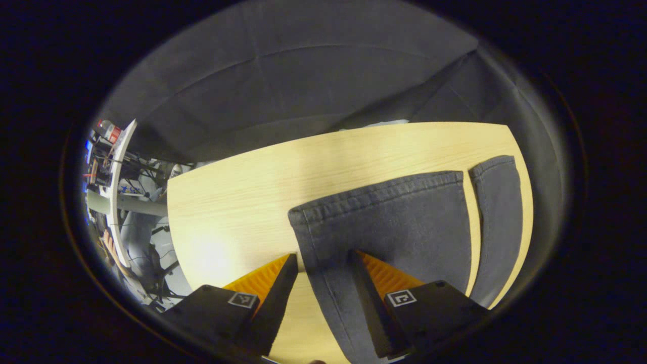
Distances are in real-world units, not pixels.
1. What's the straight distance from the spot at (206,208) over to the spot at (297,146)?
5.9 inches
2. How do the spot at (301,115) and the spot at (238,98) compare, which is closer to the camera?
The spot at (238,98)
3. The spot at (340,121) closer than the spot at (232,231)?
No
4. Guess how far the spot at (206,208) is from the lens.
6.6 inches
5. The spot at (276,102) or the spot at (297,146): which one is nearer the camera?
The spot at (297,146)
